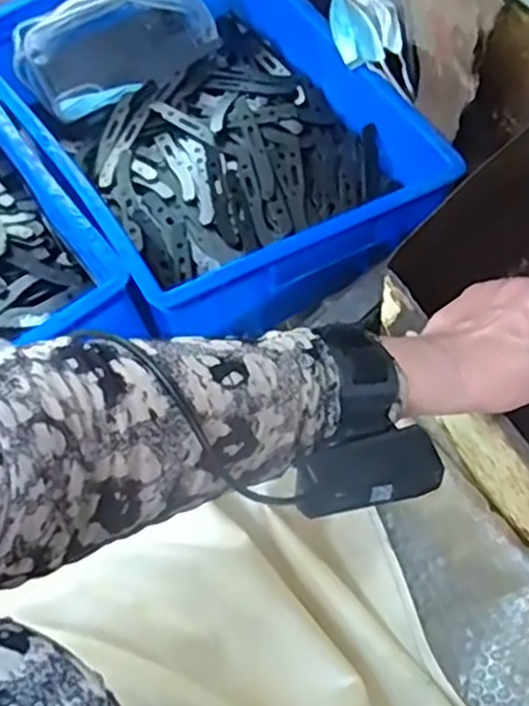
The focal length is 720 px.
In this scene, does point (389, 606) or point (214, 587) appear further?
point (389, 606)

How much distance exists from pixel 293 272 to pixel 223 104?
257 mm

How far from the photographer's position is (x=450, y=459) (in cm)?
55.7

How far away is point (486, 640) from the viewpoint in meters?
0.514

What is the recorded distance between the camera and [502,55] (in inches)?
23.14

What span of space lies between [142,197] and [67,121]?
0.432 ft

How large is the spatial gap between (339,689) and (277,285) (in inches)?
12.50

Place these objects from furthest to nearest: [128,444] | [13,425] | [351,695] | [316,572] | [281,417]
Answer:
[316,572], [351,695], [281,417], [128,444], [13,425]

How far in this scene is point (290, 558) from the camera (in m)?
0.570

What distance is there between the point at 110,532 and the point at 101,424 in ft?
0.172

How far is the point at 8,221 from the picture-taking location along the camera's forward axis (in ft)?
2.390

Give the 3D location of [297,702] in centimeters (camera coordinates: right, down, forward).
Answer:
(2.4, 24.5, 50.6)

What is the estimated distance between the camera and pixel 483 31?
521 millimetres

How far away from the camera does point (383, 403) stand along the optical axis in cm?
37.1

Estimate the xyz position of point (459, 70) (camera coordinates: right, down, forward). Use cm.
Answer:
(15.3, -22.0, 55.4)

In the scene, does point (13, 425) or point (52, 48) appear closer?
point (13, 425)

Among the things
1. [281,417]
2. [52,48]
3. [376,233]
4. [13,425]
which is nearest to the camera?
[13,425]

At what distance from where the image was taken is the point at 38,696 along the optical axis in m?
0.218

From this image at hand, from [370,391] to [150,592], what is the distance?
0.246 meters

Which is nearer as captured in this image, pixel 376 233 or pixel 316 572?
pixel 316 572

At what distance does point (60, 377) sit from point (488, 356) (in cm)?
23.3

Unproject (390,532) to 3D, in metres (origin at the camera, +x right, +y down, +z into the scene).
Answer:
(0.110, 0.155, 0.617)

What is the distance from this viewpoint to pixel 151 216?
2.350ft
